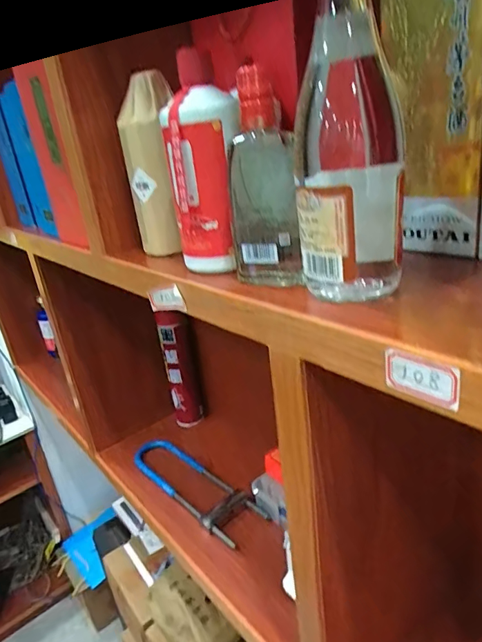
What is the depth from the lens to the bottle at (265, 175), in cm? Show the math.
Edges: (254, 63), (269, 285)
Physical size across the line of sight ≈ 17.5 cm
Size in the image = √((269 - 254)² + (285 - 63)²) = 223 px
Focal length ≈ 450 px
Depth = focal length × physical size / size in the image = 450 × 17.5 / 223 = 35.3 cm
